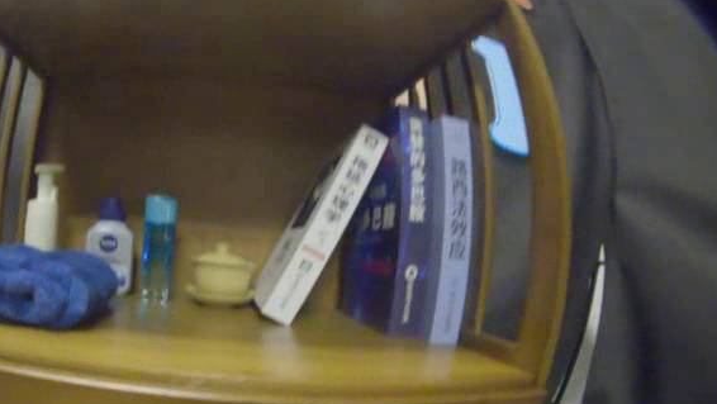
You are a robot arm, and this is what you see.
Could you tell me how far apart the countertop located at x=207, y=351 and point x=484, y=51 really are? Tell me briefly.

Close to 44.2 centimeters.

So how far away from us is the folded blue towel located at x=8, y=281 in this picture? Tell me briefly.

Close to 21.2 centimeters.

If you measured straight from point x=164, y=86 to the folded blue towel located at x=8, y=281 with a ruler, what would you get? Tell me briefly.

Around 44.8 centimeters, point to point.

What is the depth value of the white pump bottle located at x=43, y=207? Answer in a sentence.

The white pump bottle located at x=43, y=207 sits about 41.0 centimeters away.

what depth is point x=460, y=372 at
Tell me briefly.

Close to 28.4 centimeters.

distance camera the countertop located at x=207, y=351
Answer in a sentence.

That's 25.4 centimeters.

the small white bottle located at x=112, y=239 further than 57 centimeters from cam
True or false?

False.

